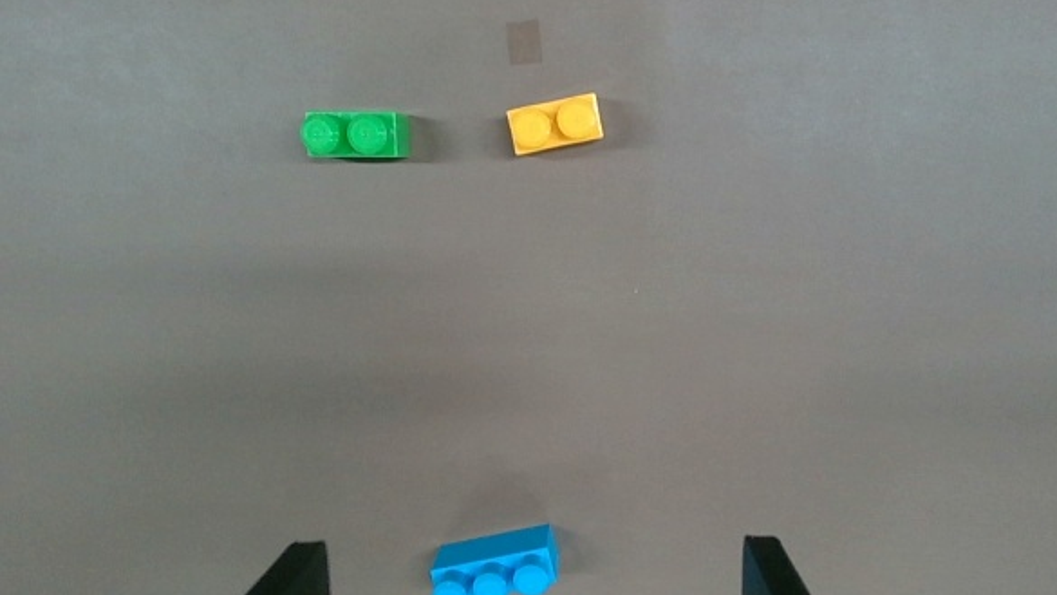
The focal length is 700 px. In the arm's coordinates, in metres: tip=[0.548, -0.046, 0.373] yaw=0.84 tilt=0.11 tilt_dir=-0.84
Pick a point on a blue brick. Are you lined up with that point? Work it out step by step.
Blue brick: at (494, 570)
Going straight down, the gripper lands at: (575, 271)
Gap right in the picture ≈ -0.067 m
Gap up in the picture ≈ -0.222 m
Picture right, in the arm's axes = (cos(yaw), sin(yaw)) = (cos(0.84), sin(0.84)) = (0.667, 0.745)
Picture up, in the arm's axes = (-sin(yaw), cos(yaw)) = (-0.745, 0.667)
Move = gap right · picture right + gap up · picture up = -0.067 · (0.667, 0.745) + (-0.222) · (-0.745, 0.667) = (0.121, -0.198) m
Goal = tip + move = (0.548, -0.046) + (0.121, -0.198) = (0.669, -0.244) m
Length of the move = √(0.121² + (-0.198)²) = 0.232 m
Lined up (within 0.02 m)? 0.232 ≥ 0.02, so no
